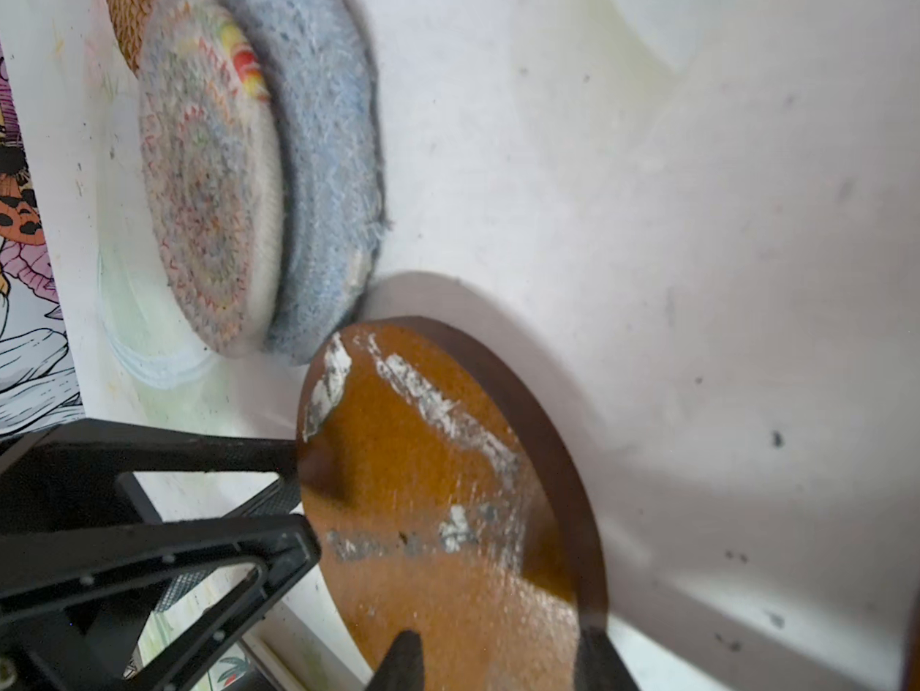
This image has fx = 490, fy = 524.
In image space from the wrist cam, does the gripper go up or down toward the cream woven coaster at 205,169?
Go up.
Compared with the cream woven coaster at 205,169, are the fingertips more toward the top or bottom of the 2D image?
The fingertips are nearer the bottom of the 2D image than the cream woven coaster at 205,169.
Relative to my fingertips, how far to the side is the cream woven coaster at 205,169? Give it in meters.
Roughly 0.090 m left.
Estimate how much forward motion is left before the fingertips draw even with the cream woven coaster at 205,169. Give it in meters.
Around 0.107 m forward.
